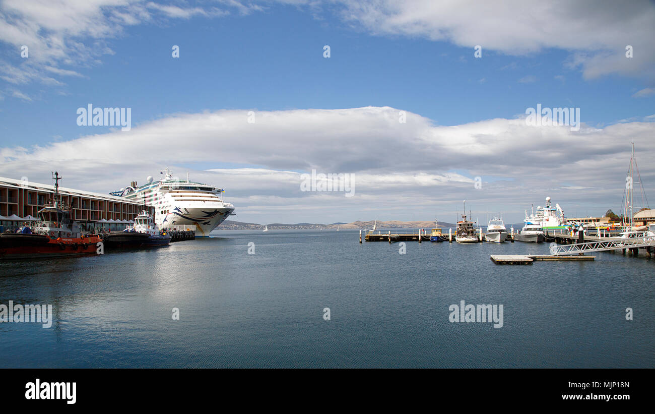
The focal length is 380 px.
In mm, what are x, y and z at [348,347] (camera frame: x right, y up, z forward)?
(787, -5147, 13797)

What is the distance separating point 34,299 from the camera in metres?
21.1

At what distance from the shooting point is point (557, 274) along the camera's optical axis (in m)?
31.9

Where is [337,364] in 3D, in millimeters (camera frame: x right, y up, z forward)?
(320, -5125, 12242)

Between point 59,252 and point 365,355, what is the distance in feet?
153

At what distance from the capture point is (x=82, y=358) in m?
12.5

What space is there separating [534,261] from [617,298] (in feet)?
64.2

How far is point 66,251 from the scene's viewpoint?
46500mm

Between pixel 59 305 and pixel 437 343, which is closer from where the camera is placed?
pixel 437 343

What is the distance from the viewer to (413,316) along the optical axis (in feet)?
59.5

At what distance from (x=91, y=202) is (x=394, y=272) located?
236ft

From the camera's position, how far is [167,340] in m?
14.4

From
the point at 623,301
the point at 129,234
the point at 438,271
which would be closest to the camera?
the point at 623,301

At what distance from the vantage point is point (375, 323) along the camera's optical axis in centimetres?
1700

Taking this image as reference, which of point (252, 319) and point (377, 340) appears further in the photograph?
point (252, 319)

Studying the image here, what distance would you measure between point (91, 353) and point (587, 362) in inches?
656

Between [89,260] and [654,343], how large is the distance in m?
47.6

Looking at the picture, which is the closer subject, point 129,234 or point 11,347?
point 11,347

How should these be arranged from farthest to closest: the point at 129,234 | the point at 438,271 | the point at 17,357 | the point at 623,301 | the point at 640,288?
the point at 129,234, the point at 438,271, the point at 640,288, the point at 623,301, the point at 17,357

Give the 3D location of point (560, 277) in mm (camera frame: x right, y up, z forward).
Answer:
(18734, -5630, 30188)

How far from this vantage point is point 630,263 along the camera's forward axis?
38.4 m

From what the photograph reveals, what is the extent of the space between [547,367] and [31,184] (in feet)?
268

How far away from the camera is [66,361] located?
12367mm
